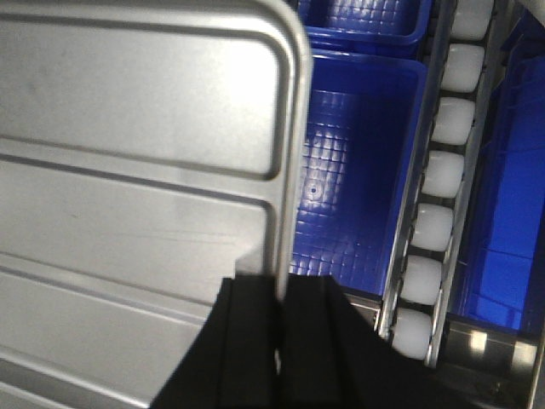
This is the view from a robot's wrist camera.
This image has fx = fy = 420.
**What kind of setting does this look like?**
A storage rack or conveyor with roller rails

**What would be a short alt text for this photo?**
Overhead view of plastic bins beside a roller rail

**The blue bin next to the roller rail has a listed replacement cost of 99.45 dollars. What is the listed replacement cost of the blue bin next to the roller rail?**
99.45 dollars

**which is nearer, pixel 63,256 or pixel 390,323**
pixel 63,256

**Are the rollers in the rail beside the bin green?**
No, the rollers are white.

